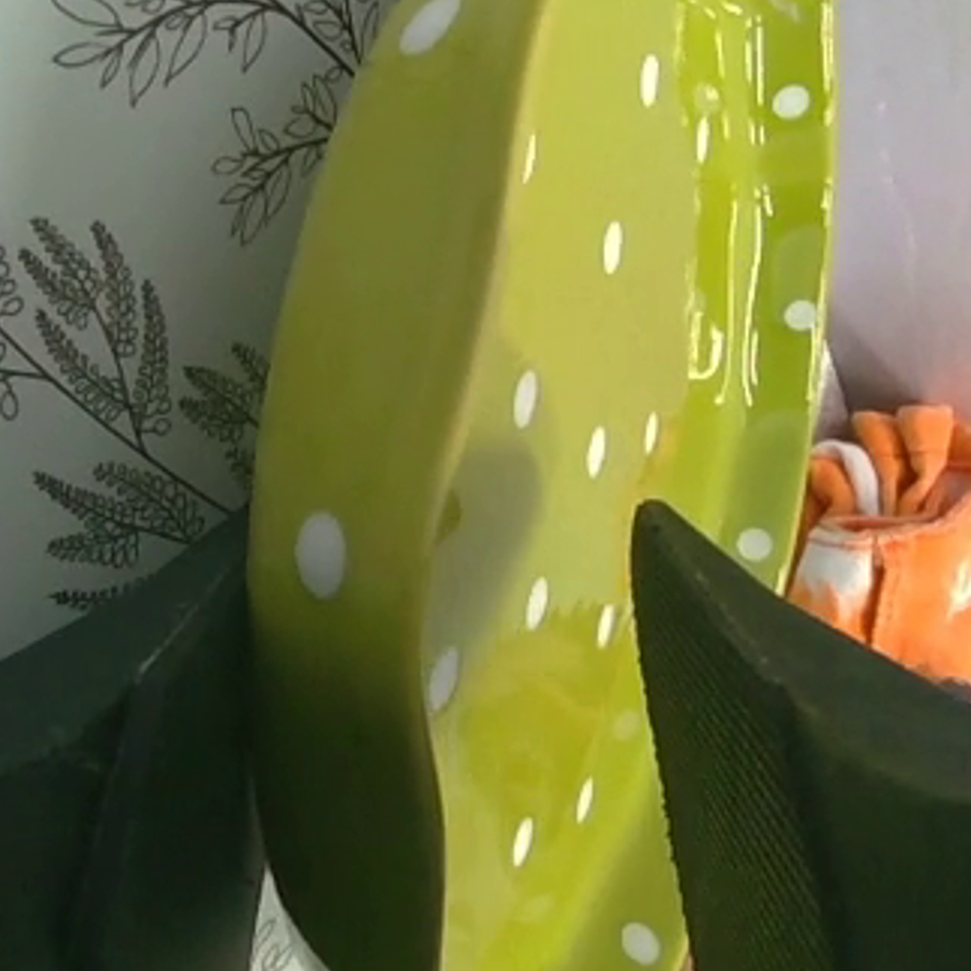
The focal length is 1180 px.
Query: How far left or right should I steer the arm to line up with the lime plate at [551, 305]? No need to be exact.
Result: right: 12 mm
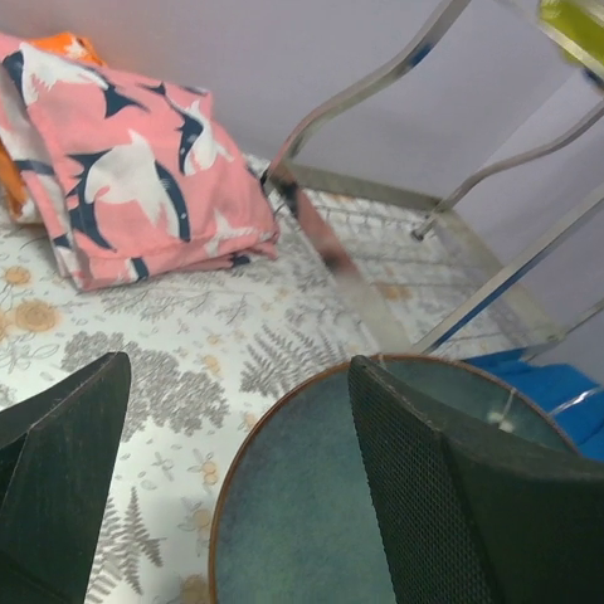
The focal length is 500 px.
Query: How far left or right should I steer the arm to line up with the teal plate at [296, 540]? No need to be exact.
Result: right: 31 mm
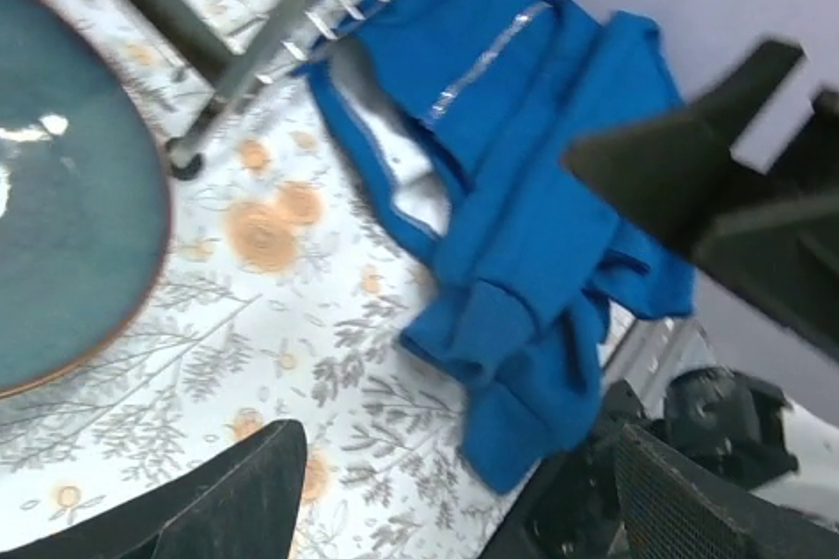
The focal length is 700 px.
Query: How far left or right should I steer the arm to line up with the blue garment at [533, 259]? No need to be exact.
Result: right: 47 mm
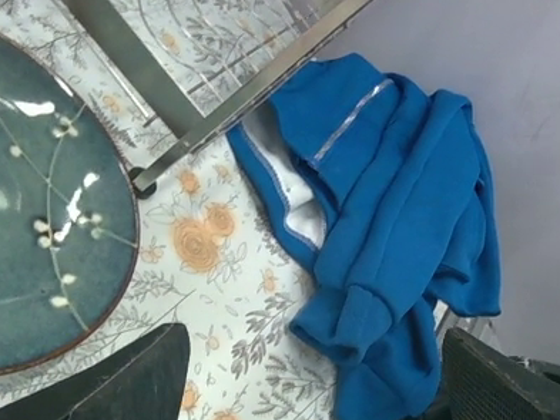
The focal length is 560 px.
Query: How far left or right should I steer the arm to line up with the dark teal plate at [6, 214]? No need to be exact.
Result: left: 173 mm
